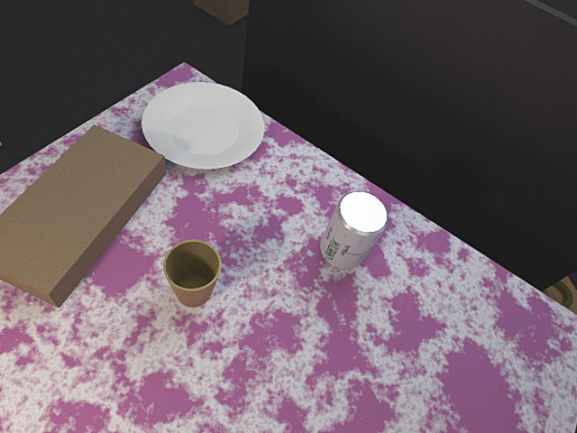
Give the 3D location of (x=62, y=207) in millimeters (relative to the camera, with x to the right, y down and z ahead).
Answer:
(-308, -13, 571)

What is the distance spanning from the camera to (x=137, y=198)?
2.048 ft

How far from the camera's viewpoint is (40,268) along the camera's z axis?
52.0 centimetres

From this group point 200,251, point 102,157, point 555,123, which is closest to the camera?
point 200,251

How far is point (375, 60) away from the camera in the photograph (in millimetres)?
840

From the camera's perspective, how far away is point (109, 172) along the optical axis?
0.61m

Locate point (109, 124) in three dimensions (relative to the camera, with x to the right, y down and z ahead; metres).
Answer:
(-0.310, -0.160, 0.725)

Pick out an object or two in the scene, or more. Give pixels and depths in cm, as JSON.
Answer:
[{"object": "can", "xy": [353, 229], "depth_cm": 55.6}, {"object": "box", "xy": [68, 216], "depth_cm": 56.5}, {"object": "plate", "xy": [203, 125], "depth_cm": 75.3}, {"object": "cup", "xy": [192, 271], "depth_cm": 58.7}]

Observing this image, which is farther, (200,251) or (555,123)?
(555,123)

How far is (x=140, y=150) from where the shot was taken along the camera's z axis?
646 millimetres

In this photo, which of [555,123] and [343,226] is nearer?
[343,226]

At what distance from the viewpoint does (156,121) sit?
0.73m

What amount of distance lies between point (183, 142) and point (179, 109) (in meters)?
0.08

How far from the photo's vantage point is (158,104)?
0.75 metres

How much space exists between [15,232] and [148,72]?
181.3 cm

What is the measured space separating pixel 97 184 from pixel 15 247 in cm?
13.2

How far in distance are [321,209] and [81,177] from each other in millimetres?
369

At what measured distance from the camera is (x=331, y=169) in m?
0.75
